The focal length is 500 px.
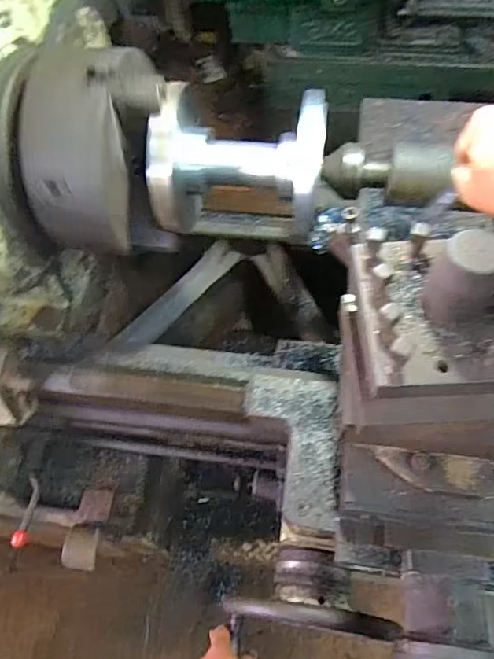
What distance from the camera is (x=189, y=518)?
139.5 cm

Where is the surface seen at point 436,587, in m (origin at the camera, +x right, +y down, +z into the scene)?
(0.187, 0.255, 0.495)

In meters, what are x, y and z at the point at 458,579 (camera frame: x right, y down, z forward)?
(0.210, 0.248, 0.496)

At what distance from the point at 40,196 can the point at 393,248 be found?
35.3 cm

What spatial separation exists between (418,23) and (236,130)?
3.528 ft

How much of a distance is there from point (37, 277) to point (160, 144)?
256mm

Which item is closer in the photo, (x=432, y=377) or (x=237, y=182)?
(x=432, y=377)

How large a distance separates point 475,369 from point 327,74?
1784 mm

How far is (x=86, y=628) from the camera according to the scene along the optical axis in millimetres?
1297

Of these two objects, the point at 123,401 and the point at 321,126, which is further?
the point at 123,401

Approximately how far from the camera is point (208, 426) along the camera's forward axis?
79.8cm

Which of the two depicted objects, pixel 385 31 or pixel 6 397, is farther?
pixel 385 31

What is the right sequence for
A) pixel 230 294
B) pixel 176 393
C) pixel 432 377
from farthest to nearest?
pixel 230 294 → pixel 176 393 → pixel 432 377

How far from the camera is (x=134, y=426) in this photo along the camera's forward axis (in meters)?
0.840

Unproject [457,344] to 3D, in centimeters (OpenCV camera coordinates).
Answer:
(16.4, 1.1, 39.0)

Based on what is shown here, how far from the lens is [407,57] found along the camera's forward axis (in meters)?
1.816

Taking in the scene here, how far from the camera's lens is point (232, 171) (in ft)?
1.834

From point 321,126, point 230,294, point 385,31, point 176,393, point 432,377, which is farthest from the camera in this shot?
point 385,31

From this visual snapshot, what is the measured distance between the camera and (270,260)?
35.04 inches

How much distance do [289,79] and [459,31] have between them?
61.6cm

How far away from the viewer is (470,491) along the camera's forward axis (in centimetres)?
49.4

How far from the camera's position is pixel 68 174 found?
0.509 m

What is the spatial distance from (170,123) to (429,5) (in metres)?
1.605
